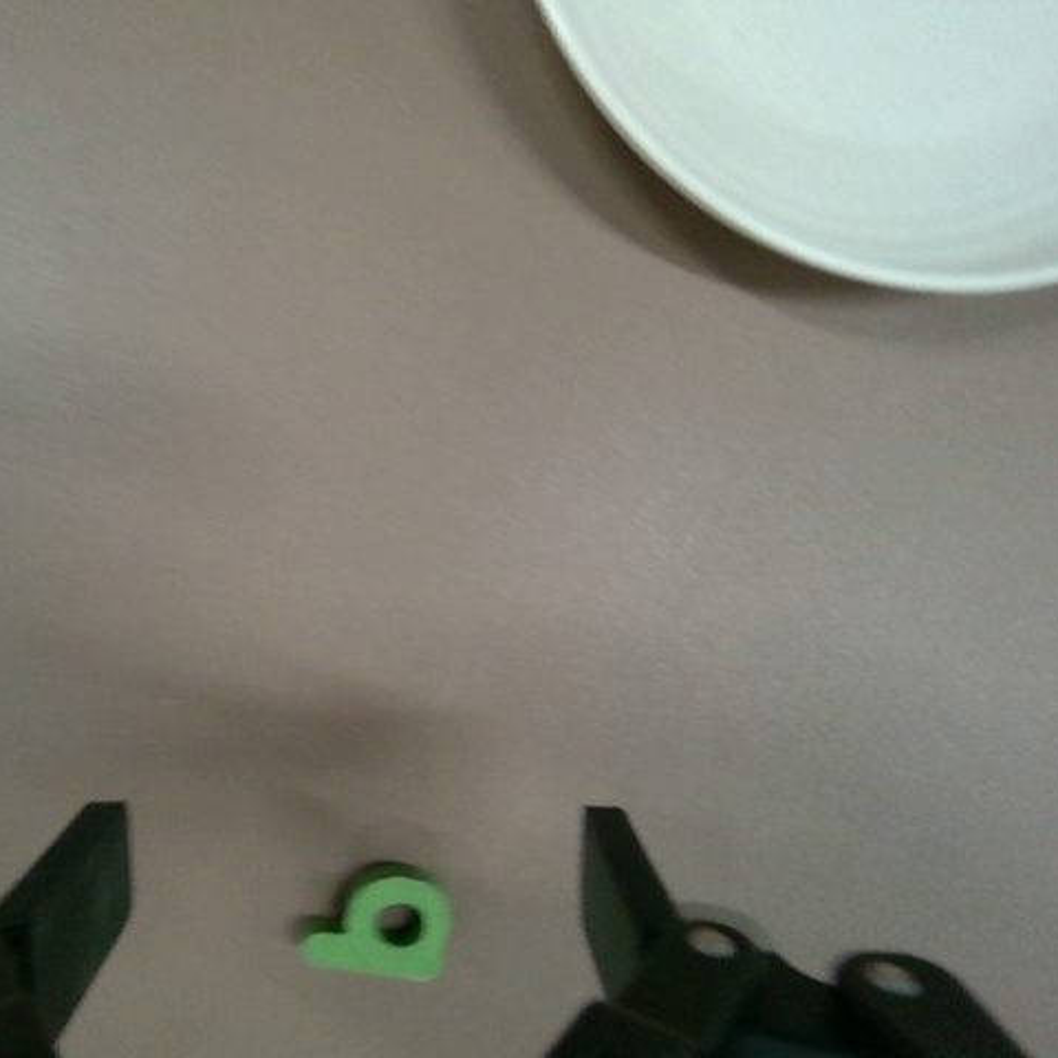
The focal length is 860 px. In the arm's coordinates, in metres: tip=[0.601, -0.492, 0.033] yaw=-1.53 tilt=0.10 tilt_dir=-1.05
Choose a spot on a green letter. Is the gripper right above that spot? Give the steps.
Green letter: at (391, 926)
Where the gripper would land: (350, 795)
Offset right in the image: about 0.009 m
Offset up in the image: about -0.031 m
Image right, in the arm's axes = (cos(yaw), sin(yaw)) = (cos(-1.53), sin(-1.53)) = (0.041, -0.999)
Image up, in the arm's axes = (-sin(yaw), cos(yaw)) = (0.999, 0.041)
Move = offset right * image right + offset up * image up = 0.009 * (0.041, -0.999) + (-0.031) * (0.999, 0.041) = (-0.031, -0.010) m
Target = tip + move = (0.601, -0.492) + (-0.031, -0.010) = (0.570, -0.502) m
Distance to move = sqrt((-0.031)^2 + (-0.010)^2) = 0.033 m
Lined up (within 0.02 m)? 0.033 >= 0.02, so no
